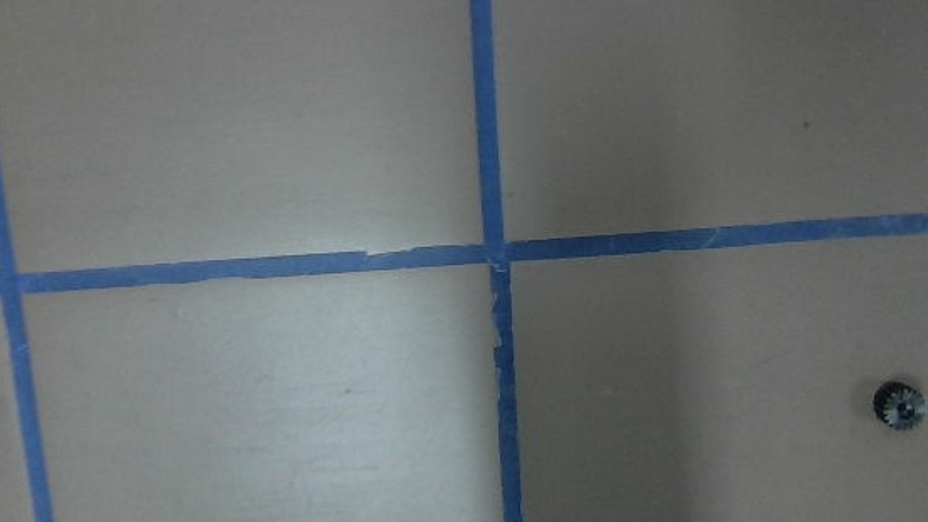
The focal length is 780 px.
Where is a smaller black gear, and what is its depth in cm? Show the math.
Location: (898, 401)
Edge pixels: (881, 387), (918, 424)
Size in pixels = √((918 - 881)² + (424 - 387)²) = 52 px
True size ≈ 2.5 cm
Depth = focal length × true size / size in pixels = 780 × 2.5 / 52 = 37.5 cm
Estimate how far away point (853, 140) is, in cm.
36.7
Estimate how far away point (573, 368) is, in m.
0.387
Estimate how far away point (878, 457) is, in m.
0.392
